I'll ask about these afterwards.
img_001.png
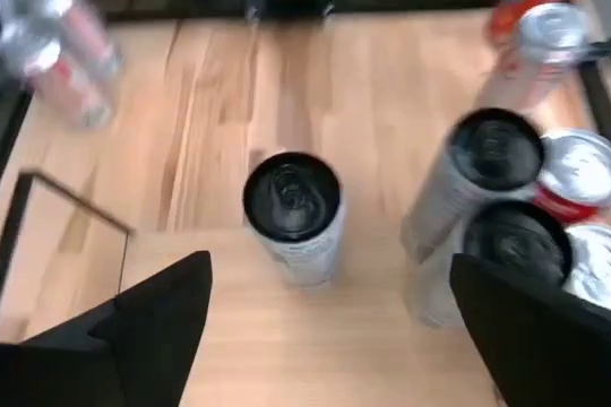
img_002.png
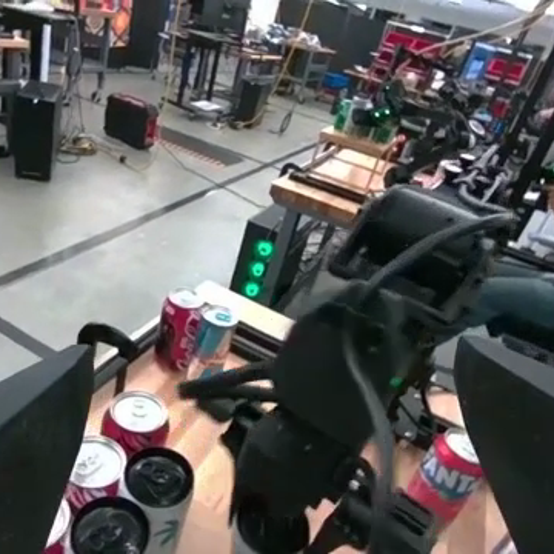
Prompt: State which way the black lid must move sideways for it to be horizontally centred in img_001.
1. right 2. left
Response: 2. left

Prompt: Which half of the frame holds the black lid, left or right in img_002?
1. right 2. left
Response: 2. left

